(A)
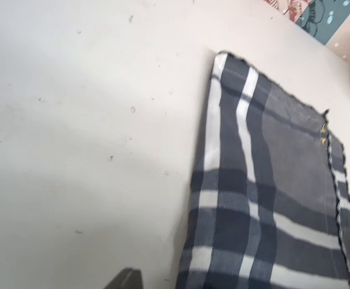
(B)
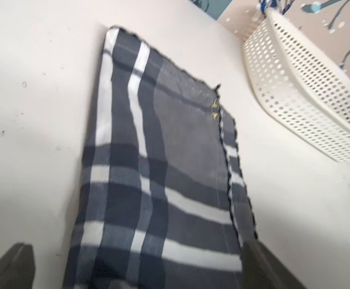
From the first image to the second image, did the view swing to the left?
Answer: no
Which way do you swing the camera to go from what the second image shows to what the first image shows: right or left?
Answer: left
